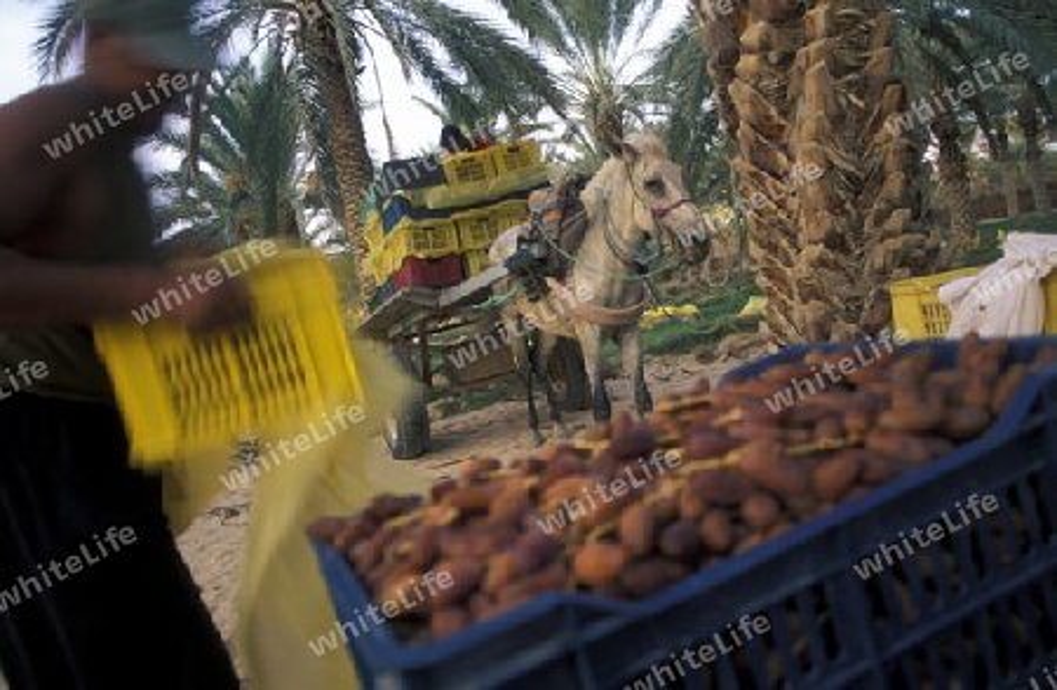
[request] Report the point-to-point distance between the yellow plastic crate located at (236, 362) and the point at (97, 475). Measure in meters. Leave out the unit.
[reply] 0.37
[request] From the camera's point of view, is the yellow plastic crate located at (236, 362) more than 2 m away?
[reply] yes
[request] Judging from the image, how far is the point at (975, 465) from the point at (973, 555)? Measure in meters. Leave out the unit.
[reply] 0.15
[request] How much distance separates the camera from the point at (910, 411)? Measure in meters. Leave out the unit.
[reply] 2.40
